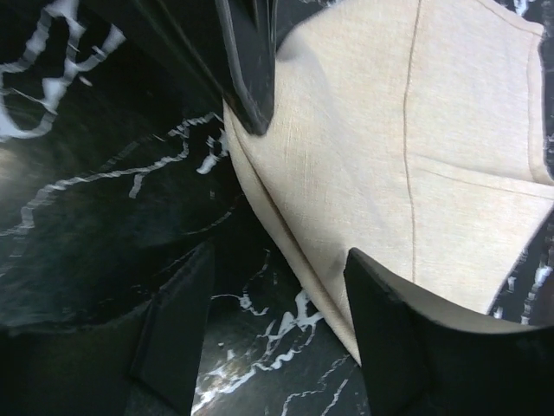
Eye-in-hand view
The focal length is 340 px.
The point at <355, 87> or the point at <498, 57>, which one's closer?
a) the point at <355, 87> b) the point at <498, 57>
a) the point at <355, 87>
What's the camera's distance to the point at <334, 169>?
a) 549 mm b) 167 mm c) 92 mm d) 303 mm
b) 167 mm
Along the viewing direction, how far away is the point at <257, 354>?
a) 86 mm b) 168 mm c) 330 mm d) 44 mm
b) 168 mm
